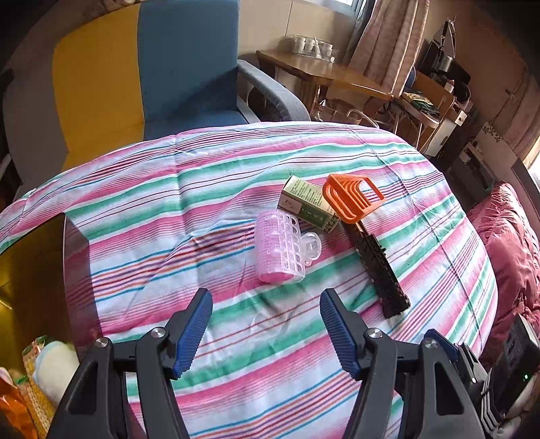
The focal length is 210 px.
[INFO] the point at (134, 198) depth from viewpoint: 21.6 centimeters
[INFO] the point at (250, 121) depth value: 69.9 centimeters
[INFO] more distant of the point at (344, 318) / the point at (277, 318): the point at (277, 318)
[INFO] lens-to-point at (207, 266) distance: 19.1 centimeters
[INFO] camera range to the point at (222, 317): 16.9 centimeters
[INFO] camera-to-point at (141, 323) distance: 15.1 centimeters
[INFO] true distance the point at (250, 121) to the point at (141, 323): 75.3 centimeters
